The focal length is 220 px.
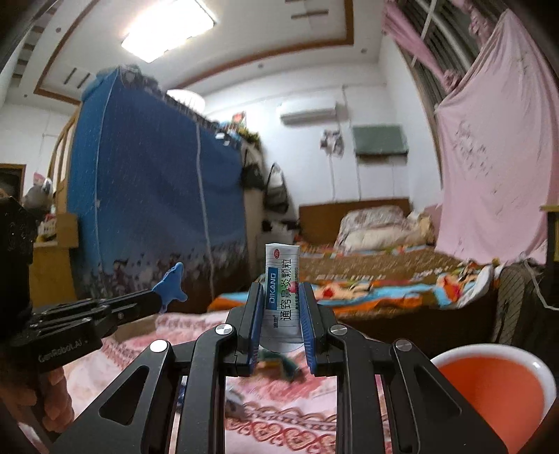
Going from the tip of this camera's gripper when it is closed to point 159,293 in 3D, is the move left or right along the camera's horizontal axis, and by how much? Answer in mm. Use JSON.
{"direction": "left", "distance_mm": 93}

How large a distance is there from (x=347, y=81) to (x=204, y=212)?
2.77 m

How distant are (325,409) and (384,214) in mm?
2153

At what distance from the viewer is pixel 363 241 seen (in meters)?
1.93

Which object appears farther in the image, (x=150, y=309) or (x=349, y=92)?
(x=349, y=92)

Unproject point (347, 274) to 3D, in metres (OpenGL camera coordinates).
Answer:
(0.408, -0.239, -1.192)

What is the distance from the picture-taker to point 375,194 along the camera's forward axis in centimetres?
247.2

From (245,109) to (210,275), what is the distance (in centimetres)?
265.2

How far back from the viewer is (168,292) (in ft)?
0.50

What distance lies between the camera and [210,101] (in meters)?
3.09

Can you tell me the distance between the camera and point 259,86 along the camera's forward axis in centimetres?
282.2

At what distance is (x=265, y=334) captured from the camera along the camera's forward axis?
4.06 inches

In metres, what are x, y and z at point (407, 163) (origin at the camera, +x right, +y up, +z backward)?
(1.674, 0.897, -2.305)

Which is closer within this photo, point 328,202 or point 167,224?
point 167,224

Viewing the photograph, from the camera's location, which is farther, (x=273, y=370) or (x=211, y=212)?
(x=211, y=212)

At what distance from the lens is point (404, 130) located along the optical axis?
7.115 feet

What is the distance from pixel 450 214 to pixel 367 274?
951mm

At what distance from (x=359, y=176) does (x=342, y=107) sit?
40.05 inches

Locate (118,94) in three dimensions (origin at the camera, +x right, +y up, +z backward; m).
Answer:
(-0.795, 0.693, -0.682)

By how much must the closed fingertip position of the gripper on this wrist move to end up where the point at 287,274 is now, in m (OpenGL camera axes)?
(0.005, 0.012, 0.004)

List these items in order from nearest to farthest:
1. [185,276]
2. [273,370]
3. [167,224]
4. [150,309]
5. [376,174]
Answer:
[150,309] < [273,370] < [167,224] < [185,276] < [376,174]

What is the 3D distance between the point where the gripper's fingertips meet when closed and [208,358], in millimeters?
72

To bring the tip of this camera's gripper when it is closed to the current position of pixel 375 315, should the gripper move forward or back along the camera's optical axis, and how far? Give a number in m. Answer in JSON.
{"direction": "forward", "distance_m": 0.480}

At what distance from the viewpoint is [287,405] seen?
171mm

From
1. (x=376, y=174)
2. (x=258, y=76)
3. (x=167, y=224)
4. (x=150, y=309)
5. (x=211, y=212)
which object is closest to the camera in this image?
(x=150, y=309)

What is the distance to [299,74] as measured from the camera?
2627 millimetres

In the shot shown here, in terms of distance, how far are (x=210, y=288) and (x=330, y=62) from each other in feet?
11.14
